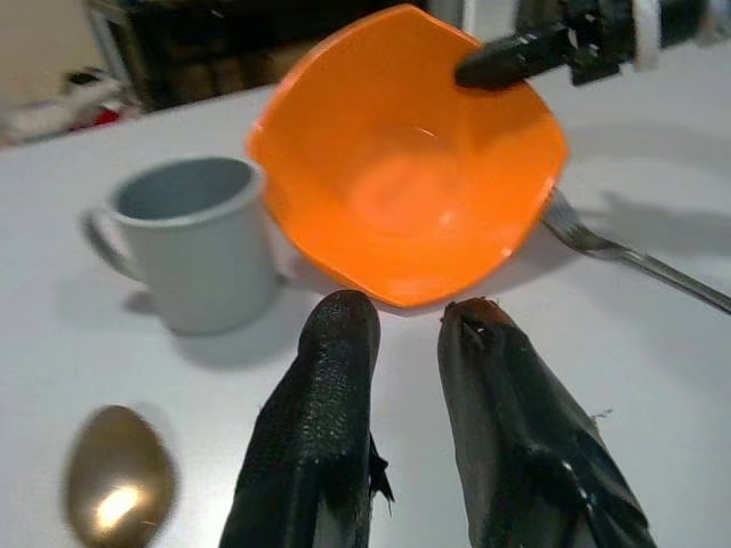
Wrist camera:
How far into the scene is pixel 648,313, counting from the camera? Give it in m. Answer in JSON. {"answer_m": 0.290}
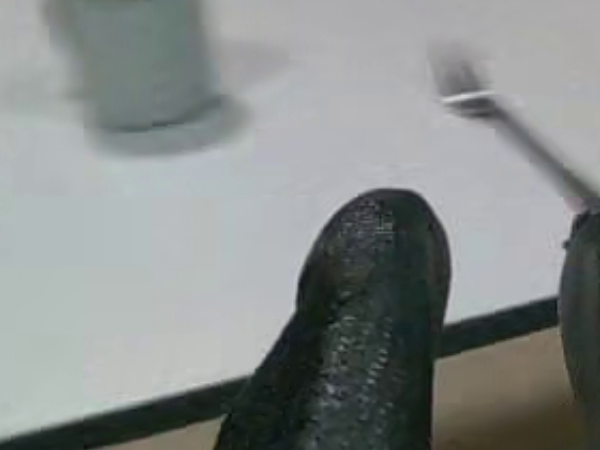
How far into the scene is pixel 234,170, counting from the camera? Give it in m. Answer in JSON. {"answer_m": 0.444}
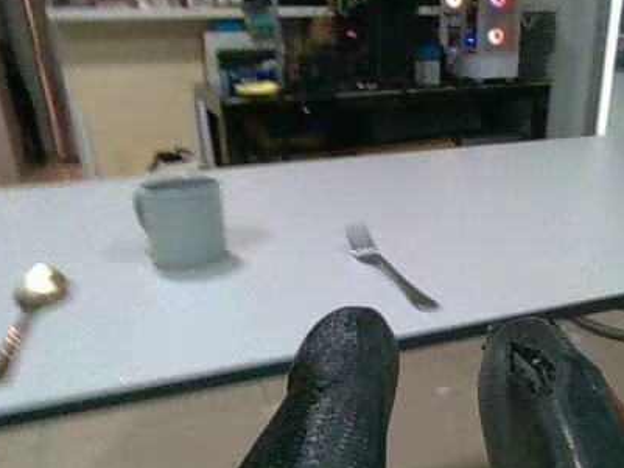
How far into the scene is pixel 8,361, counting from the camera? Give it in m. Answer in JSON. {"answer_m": 0.484}
